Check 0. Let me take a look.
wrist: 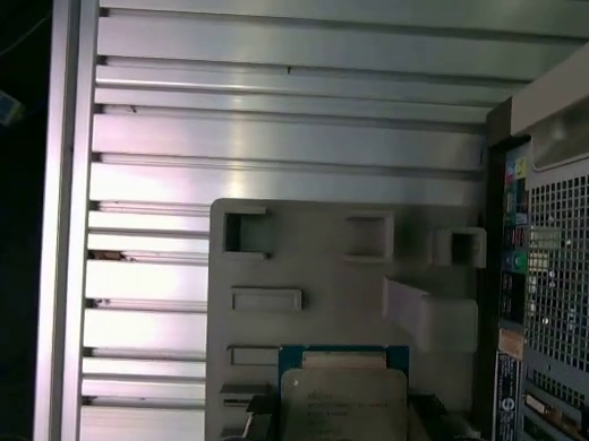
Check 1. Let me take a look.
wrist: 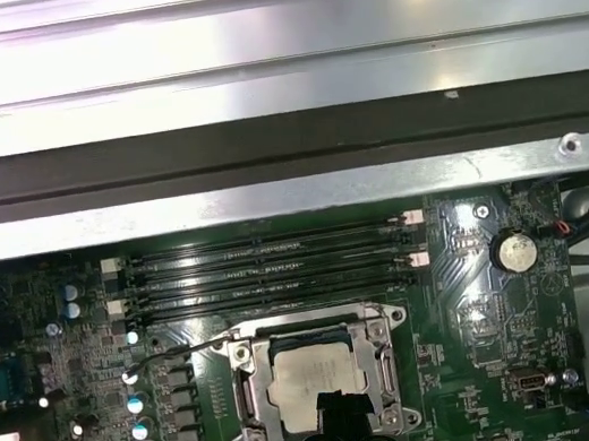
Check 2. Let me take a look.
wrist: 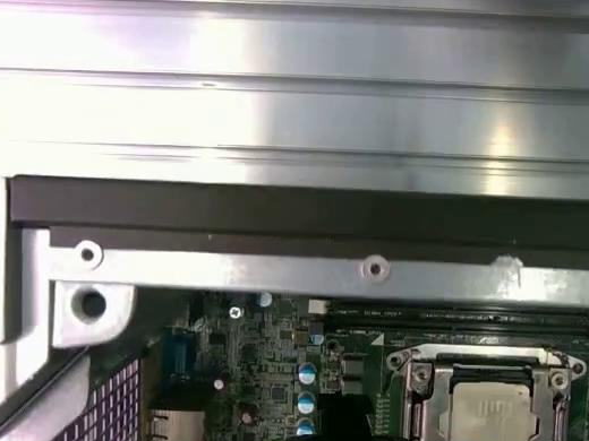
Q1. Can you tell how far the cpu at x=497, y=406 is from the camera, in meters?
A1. 0.217

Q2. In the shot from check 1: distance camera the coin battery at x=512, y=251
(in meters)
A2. 0.228

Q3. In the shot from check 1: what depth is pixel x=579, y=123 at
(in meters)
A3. 0.085

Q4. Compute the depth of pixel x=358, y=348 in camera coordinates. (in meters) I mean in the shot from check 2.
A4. 0.229

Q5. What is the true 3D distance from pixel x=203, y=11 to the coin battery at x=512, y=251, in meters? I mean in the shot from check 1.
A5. 0.219

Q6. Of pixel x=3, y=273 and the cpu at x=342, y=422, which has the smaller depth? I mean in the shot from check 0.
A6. cpu at x=342, y=422

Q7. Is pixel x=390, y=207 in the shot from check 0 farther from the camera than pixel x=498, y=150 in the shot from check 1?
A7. Yes

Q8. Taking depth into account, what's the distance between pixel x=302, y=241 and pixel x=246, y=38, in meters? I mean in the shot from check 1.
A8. 0.125

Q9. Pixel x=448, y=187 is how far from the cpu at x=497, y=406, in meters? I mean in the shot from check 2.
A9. 0.121

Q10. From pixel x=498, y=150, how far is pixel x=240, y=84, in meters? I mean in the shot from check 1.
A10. 0.205

